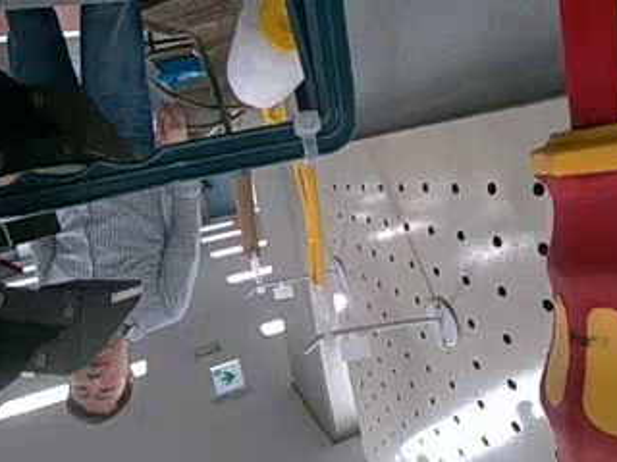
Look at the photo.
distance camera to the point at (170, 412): 3053mm
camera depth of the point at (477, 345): 261mm
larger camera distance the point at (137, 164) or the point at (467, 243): the point at (467, 243)
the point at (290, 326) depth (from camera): 2995mm
